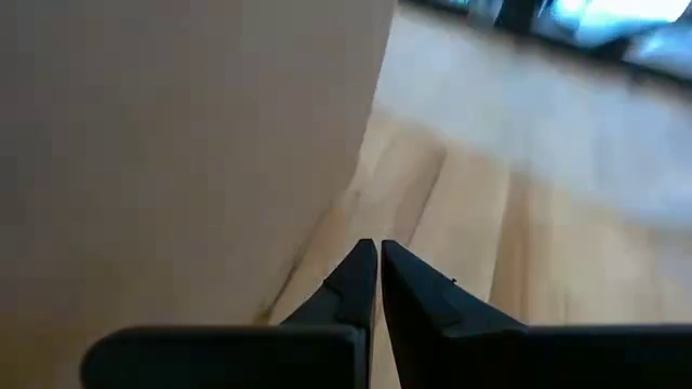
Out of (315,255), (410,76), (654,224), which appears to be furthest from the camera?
(410,76)

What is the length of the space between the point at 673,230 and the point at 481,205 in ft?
0.603

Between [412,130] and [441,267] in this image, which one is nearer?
[441,267]

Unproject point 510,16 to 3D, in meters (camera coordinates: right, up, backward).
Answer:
(0.272, 0.304, -0.582)

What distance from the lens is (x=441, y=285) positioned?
0.241 ft

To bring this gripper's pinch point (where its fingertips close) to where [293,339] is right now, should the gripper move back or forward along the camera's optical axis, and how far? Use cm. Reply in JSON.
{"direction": "back", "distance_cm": 7.5}

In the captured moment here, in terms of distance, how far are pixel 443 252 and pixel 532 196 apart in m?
0.120

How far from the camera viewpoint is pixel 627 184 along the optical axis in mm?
357

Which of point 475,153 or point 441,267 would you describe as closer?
point 441,267

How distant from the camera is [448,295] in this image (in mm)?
69

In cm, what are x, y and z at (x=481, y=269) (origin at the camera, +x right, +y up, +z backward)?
(10.3, -5.6, -27.1)

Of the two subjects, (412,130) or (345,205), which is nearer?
(345,205)

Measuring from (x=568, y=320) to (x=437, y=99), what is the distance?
0.268m

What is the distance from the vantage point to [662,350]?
3.5cm

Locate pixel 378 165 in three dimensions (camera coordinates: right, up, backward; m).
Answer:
(0.029, 0.030, -0.331)

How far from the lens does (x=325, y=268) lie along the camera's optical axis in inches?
10.04

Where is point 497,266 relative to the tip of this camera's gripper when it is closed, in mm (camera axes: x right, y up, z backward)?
(107, -35, -165)

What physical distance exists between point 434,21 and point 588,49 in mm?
258

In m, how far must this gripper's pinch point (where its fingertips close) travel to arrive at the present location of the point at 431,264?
0.172

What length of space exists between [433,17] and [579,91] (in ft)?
0.821

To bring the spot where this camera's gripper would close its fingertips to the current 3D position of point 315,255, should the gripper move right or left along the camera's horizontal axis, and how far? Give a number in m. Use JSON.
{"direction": "left", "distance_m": 0.035}

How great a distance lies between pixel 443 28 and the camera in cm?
54.6

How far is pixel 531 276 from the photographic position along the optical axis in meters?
0.273

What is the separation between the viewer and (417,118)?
1.270 ft

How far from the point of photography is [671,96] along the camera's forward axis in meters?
0.492

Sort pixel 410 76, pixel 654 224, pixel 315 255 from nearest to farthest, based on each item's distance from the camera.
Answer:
pixel 315 255 < pixel 654 224 < pixel 410 76

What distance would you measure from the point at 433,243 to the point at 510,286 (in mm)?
66
